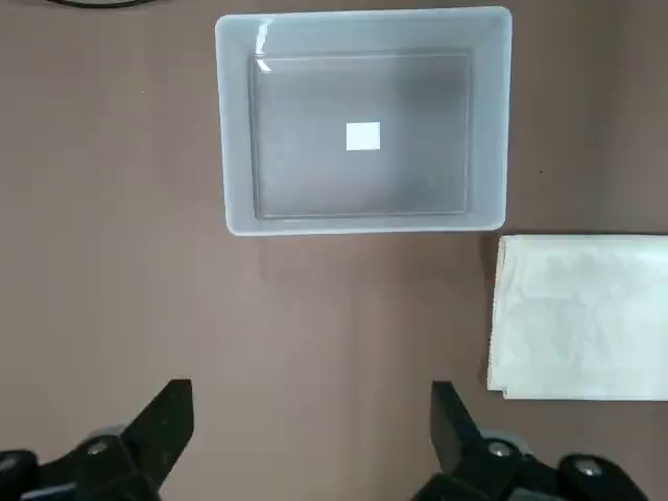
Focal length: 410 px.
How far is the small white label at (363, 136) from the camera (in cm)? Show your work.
Actual size ≈ 4.4 cm
Edges: (347, 136), (379, 136)
Apparent size = 379 − 347 = 32 px
Depth = focal length × actual size ÷ apparent size = 410 × 4.4 ÷ 32 = 56.4 cm
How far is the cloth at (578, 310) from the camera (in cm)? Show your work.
Actual size ≈ 23.8 cm
Edges: (578, 235), (578, 398)
Apparent size = 398 − 235 = 163 px
Depth = focal length × actual size ÷ apparent size = 410 × 23.8 ÷ 163 = 59.9 cm
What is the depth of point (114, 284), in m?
0.59
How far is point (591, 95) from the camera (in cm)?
53.8
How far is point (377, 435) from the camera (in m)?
0.61
